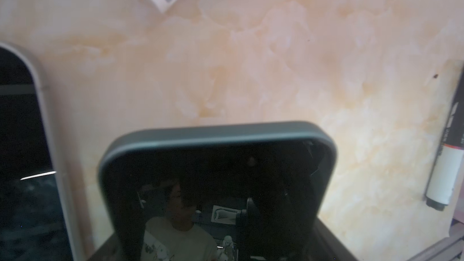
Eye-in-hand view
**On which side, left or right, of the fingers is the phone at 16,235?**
Left.

